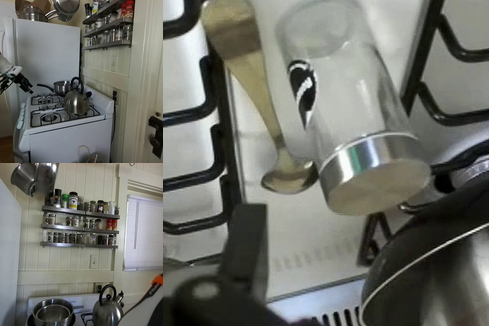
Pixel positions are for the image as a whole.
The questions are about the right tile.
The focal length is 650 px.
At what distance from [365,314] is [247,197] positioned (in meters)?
0.138

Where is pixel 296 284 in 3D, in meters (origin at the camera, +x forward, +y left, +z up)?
(0.617, 0.028, -0.116)

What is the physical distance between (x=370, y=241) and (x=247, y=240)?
43.7cm

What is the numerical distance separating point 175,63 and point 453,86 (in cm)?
17.0

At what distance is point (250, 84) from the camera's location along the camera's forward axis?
321mm

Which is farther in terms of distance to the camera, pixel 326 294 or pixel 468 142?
pixel 326 294

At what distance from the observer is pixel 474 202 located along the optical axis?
16.40 inches

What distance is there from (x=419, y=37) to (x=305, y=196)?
0.531 feet

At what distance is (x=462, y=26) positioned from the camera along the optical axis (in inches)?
13.98

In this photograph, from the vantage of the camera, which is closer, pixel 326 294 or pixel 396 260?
pixel 396 260

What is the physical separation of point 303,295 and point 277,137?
299mm

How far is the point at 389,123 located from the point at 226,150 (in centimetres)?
13.2

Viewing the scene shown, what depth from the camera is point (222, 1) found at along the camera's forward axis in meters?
0.273

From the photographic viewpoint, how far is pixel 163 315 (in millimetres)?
115

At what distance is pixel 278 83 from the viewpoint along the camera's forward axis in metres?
0.337

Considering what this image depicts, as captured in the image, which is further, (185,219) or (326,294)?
(326,294)

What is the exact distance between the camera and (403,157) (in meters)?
0.261

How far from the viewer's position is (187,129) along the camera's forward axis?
14.41 inches

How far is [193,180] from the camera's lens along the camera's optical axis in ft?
1.130

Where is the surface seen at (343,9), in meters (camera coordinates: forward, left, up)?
(0.297, -0.008, 0.071)

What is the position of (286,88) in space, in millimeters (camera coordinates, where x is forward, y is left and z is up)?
(342, 21, 40)
